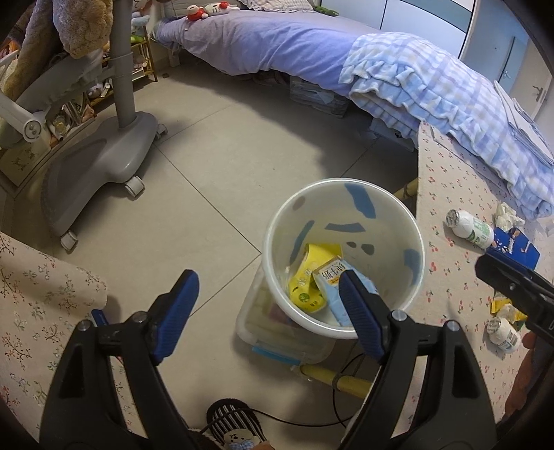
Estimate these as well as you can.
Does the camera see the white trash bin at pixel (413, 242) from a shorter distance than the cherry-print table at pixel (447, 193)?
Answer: yes
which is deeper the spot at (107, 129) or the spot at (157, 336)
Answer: the spot at (107, 129)
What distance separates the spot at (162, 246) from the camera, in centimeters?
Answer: approx. 52.4 cm
